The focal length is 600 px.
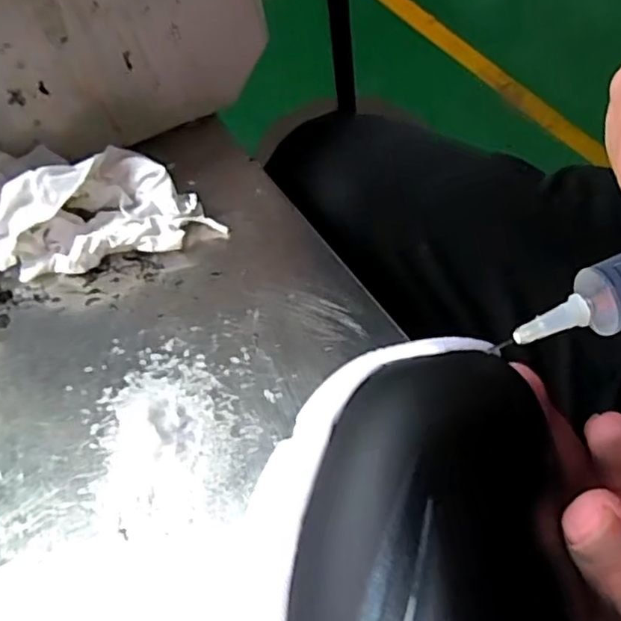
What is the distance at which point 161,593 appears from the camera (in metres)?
0.24

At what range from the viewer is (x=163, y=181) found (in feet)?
1.08

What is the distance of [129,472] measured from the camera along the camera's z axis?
0.27 metres

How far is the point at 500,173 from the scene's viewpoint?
402 millimetres

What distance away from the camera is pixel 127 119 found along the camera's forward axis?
36.5 cm

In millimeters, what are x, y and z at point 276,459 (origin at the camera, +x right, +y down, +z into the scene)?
(-7, 32, 129)

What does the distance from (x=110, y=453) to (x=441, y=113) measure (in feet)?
4.53

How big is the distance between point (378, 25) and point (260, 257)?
1440mm

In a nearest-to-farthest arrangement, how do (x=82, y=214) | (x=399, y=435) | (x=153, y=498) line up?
(x=399, y=435)
(x=153, y=498)
(x=82, y=214)

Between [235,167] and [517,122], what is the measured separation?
49.40 inches

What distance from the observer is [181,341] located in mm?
300

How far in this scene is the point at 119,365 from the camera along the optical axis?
29.6 cm

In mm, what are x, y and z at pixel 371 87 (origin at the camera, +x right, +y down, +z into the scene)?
(162, -528, 1491)

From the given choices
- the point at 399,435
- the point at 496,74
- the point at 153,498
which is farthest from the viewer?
the point at 496,74

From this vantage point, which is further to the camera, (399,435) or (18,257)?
(18,257)

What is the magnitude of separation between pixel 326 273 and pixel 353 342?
0.146 ft

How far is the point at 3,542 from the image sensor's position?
25.8cm

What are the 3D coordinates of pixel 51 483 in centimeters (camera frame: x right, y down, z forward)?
(-10.6, 7.5, 26.7)

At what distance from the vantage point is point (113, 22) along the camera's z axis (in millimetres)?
327

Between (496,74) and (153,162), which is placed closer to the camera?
(153,162)

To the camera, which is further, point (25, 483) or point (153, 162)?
point (153, 162)

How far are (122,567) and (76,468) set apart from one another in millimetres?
48

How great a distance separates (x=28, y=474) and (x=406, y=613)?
0.22m
